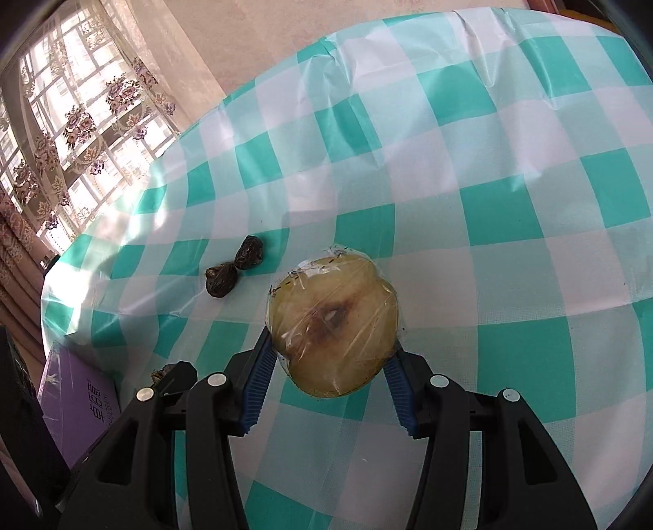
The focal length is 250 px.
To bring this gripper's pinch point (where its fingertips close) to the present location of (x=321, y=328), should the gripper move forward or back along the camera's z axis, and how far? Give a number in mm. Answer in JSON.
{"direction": "back", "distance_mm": 35}

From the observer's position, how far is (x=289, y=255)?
240mm

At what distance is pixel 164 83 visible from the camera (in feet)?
2.062

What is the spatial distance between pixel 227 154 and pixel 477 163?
267mm

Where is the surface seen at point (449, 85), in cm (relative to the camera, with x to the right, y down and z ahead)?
(10.1, -15.6, 15.0)

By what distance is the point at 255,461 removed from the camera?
0.117 metres

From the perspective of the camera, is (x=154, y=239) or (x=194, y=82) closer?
(x=154, y=239)

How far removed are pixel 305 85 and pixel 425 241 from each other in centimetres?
18.3

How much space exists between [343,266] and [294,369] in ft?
0.155

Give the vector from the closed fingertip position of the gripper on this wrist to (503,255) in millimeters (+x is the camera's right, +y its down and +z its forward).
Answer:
(110, -47, 3)

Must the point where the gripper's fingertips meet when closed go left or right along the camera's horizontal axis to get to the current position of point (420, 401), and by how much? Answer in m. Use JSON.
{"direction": "right", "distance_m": 0.029}

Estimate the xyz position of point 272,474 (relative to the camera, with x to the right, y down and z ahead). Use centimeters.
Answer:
(-3.2, 11.8, 10.8)

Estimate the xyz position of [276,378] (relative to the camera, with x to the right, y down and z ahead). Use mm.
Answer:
(-35, 72, 155)

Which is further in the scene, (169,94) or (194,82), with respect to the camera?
(169,94)

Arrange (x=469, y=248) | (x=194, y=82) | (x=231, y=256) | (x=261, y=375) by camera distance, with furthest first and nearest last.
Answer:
(x=194, y=82) > (x=231, y=256) > (x=469, y=248) > (x=261, y=375)

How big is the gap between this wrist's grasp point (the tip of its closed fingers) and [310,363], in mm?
39

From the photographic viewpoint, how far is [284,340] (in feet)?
0.322

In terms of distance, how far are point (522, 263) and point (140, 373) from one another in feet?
1.315

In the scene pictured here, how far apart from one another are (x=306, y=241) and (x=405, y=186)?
0.344 feet

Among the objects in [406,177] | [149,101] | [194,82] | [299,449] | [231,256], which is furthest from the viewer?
[149,101]

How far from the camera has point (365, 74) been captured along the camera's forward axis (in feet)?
0.557

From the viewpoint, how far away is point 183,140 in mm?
287

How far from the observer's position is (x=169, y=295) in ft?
0.841

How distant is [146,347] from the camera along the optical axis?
0.258 meters

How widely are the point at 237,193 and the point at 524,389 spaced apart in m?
0.322

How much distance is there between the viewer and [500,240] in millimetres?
138

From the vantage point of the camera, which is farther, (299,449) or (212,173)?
(212,173)
